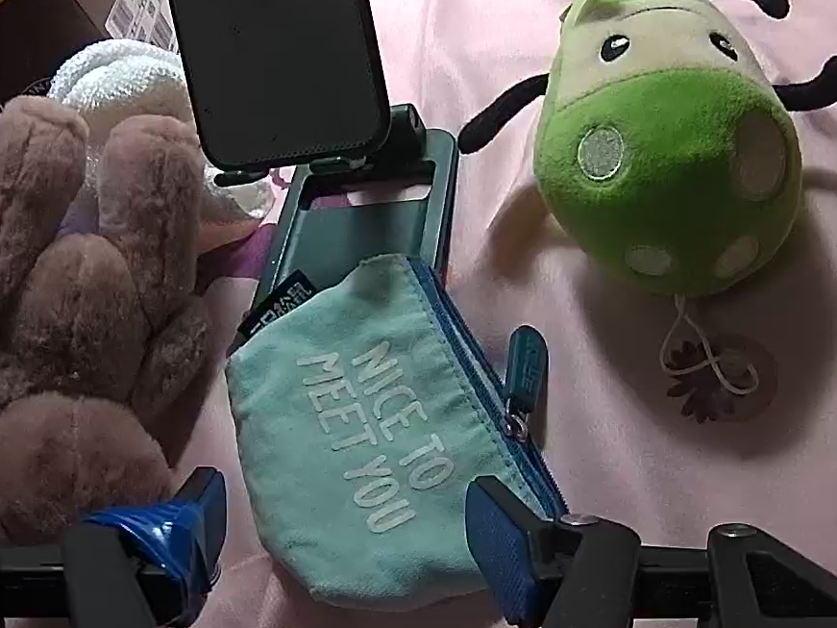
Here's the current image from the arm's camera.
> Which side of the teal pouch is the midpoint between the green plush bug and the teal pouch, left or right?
right
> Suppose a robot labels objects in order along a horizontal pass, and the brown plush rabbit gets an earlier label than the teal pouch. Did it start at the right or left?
left
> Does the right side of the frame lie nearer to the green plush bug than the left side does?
yes
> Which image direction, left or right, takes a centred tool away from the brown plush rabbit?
right
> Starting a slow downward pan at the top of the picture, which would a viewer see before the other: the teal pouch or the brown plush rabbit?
the brown plush rabbit
